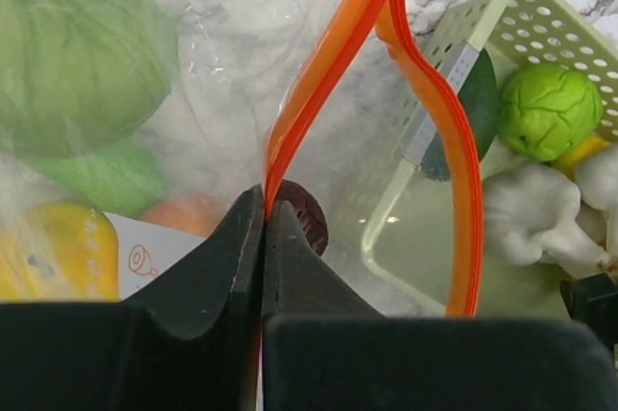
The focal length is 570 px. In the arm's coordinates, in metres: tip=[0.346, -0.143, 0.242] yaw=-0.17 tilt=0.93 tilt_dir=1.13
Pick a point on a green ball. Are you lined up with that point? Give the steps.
Green ball: pixel (547, 112)
Spot straight below the gripper: (168, 180)
Error right in the picture ≈ 0.255 m
Error up in the picture ≈ 0.042 m
Picture right, in the arm's axes = (cos(yaw), sin(yaw)) = (cos(-0.17), sin(-0.17)) = (0.986, -0.169)
Picture up, in the arm's axes = (-sin(yaw), cos(yaw)) = (0.169, 0.986)
Move = error right * picture right + error up * picture up = 0.255 * (0.986, -0.169) + 0.042 * (0.169, 0.986) = (0.259, -0.002) m
Target = tip + move = (0.346, -0.143) + (0.259, -0.002) = (0.605, -0.145) m
Distance to move = sqrt(0.259^2 + (-0.002)^2) = 0.259 m
Lined up (within 0.02 m)? 0.259 >= 0.02, so no
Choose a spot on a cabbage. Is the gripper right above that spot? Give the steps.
Cabbage: pixel (60, 55)
Spot straight below the gripper: (168, 180)
Error right in the picture ≈ -0.056 m
Error up in the picture ≈ 0.066 m
Picture right, in the arm's axes = (cos(yaw), sin(yaw)) = (cos(-0.17), sin(-0.17)) = (0.986, -0.169)
Picture up, in the arm's axes = (-sin(yaw), cos(yaw)) = (0.169, 0.986)
Move = error right * picture right + error up * picture up = -0.056 * (0.986, -0.169) + 0.066 * (0.169, 0.986) = (-0.044, 0.075) m
Target = tip + move = (0.346, -0.143) + (-0.044, 0.075) = (0.302, -0.068) m
Distance to move = sqrt((-0.044)^2 + 0.075^2) = 0.087 m
Lined up (within 0.02 m)? 0.087 >= 0.02, so no
